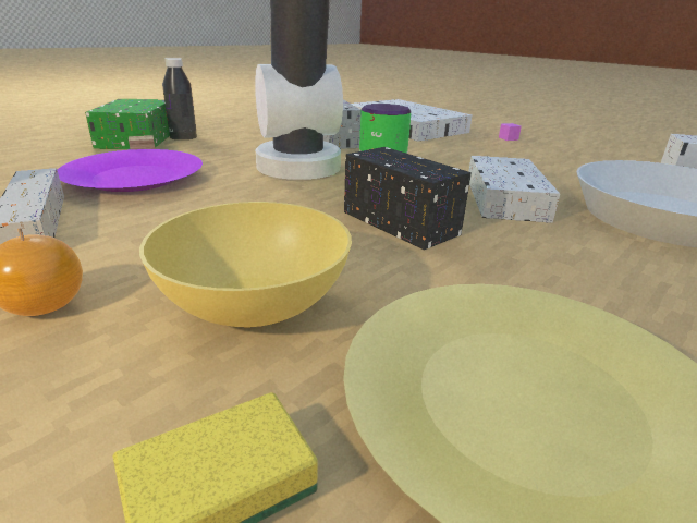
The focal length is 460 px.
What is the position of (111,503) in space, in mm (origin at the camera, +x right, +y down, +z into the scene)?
(-121, 124, 235)

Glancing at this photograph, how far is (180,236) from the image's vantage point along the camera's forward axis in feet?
1.355

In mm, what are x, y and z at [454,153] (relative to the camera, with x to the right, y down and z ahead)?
(206, -210, 892)

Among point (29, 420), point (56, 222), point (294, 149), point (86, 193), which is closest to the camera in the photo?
point (29, 420)

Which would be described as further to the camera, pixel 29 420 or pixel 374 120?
pixel 374 120

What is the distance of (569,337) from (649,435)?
0.093 m

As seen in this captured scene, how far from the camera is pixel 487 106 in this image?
55.74 inches

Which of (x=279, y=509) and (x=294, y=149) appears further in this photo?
(x=294, y=149)

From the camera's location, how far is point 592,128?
1164 millimetres

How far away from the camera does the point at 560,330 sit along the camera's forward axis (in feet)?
1.206

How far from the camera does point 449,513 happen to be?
0.715ft

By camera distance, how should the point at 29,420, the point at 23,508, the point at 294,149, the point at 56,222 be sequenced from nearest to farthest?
the point at 23,508, the point at 29,420, the point at 56,222, the point at 294,149

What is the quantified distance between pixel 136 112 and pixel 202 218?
49.7 centimetres

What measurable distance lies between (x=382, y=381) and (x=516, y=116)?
3.863 feet

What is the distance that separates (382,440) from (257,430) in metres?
0.069

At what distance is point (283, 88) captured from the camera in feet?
2.149

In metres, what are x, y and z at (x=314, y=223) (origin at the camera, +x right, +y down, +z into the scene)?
(-0.033, -0.036, 0.438)

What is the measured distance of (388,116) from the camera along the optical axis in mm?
648

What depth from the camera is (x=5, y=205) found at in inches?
18.78

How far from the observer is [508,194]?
1.903 feet

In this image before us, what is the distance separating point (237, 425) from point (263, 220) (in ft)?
0.792

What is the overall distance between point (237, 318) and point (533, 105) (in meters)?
1.425

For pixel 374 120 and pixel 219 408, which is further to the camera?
pixel 374 120
